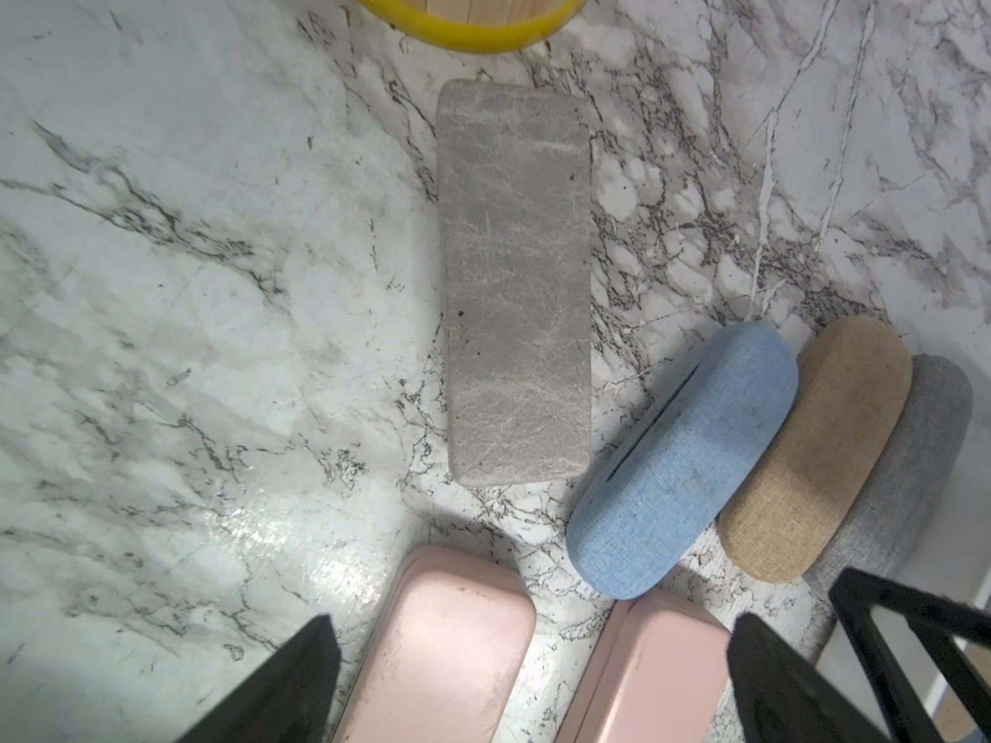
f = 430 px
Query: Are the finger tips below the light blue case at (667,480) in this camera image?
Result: Yes
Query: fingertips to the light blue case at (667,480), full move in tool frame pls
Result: 2.8in to the right; 1.6in down; 4.2in forward
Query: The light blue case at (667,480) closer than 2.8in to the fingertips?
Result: No
